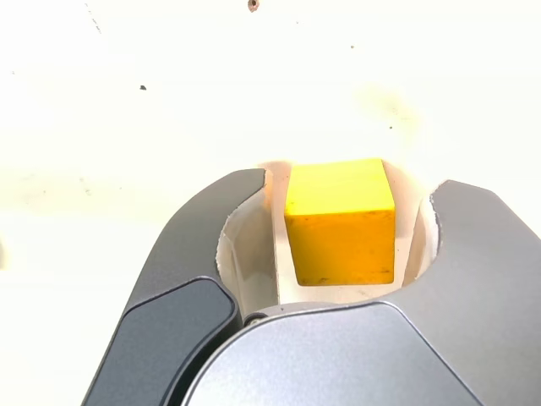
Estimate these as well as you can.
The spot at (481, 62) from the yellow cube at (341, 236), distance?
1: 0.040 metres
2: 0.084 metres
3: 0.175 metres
2
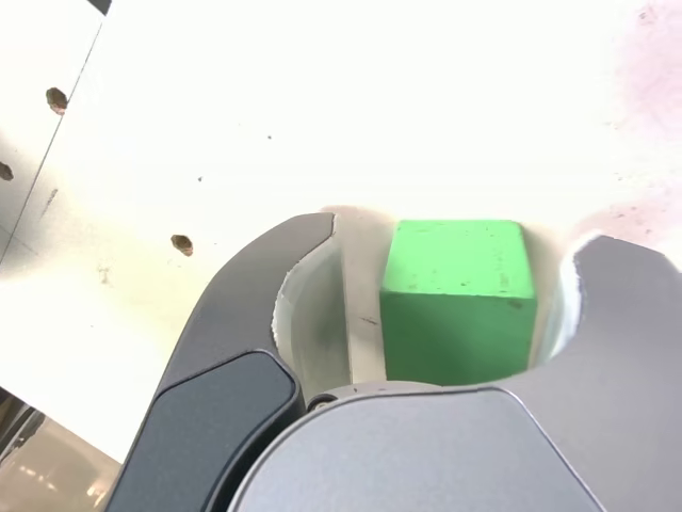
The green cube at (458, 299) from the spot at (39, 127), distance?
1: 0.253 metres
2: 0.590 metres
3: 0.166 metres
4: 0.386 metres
3
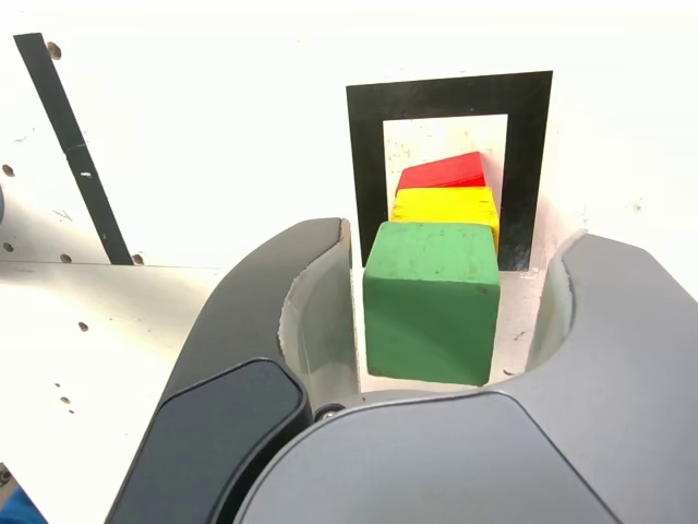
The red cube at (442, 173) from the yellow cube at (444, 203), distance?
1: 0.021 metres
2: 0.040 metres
2
